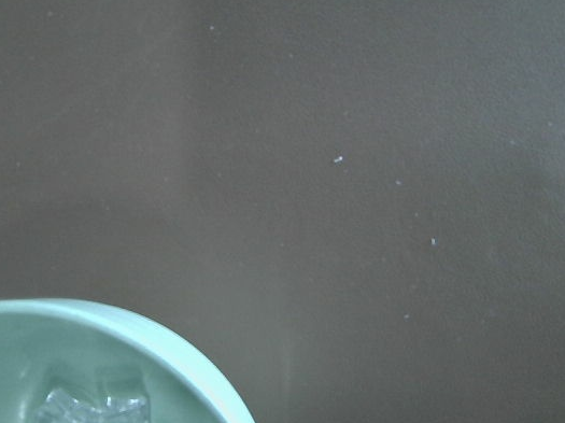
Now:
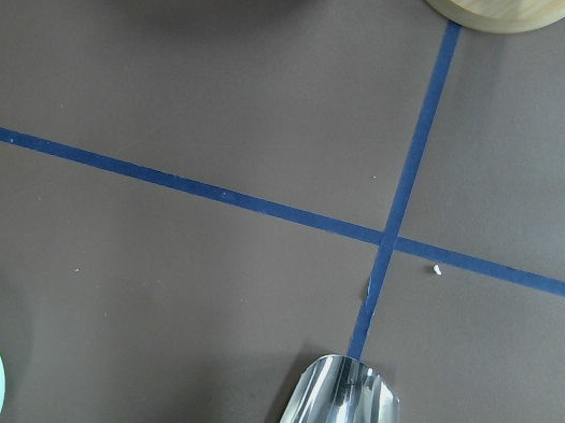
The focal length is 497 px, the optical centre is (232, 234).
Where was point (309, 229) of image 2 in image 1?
out of view
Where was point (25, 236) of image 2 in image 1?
[203, 121]
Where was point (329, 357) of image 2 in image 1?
out of view
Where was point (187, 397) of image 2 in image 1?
out of view
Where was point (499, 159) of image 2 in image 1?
out of view
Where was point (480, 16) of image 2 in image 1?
out of view
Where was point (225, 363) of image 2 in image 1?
out of view
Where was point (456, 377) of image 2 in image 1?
out of view
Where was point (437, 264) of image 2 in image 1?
out of view
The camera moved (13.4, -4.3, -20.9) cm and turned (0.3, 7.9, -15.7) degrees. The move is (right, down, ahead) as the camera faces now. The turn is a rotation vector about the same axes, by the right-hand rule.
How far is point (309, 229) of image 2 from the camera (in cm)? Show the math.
Match in image 1: out of view, so can't triangulate
Estimated depth ≈ 36.0 cm
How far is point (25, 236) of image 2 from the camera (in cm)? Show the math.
Match in image 1: (203, 121)
Lens distortion: small
Corrected for the turn = (203, 121) rotated by (-0.3, -7.9, 15.7) degrees = (166, 109)
Parallax in x = 166 - 25 = 141 px
Pixels from centre = 166 - 232 = -66 px
Depth = (focal length × move right - pixels from centre × move ahead) / parallax = (497 × 13.4 - (-66) × (-20.9)) / 141 = (6659.8 - 1379.4) / 141 = 5280.4 / 141 = 37.4 cm
